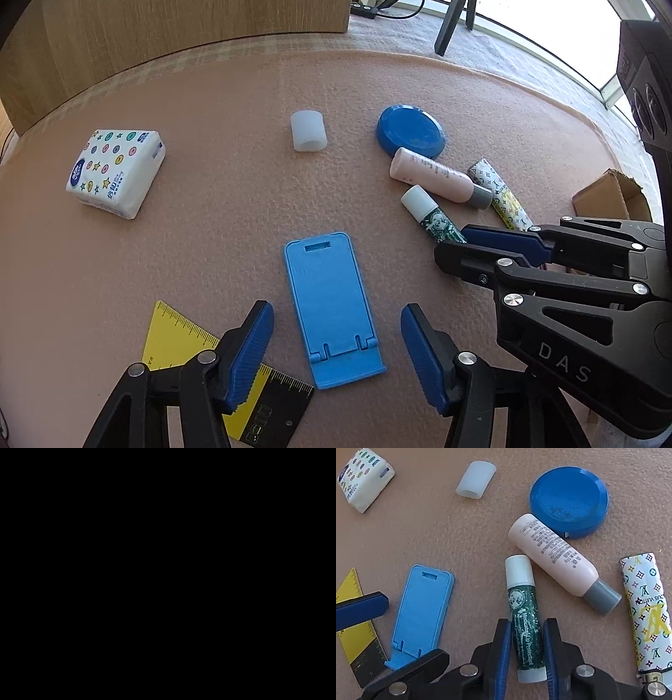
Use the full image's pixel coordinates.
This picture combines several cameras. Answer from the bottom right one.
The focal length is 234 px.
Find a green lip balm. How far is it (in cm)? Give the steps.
Location: (524, 621)
Edge pixels: (510, 620), (538, 617)
Span in pixels = √((538 − 510)² + (620 − 617)²) = 28 px
Real span ≈ 1.5 cm
Distance = focal length × real span ÷ span in pixels = 234 × 1.5 ÷ 28 = 12.5 cm
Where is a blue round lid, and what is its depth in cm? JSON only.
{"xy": [569, 502], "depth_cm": 13.7}
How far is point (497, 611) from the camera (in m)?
0.139
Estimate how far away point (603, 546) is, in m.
0.138
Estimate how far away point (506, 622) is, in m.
0.117
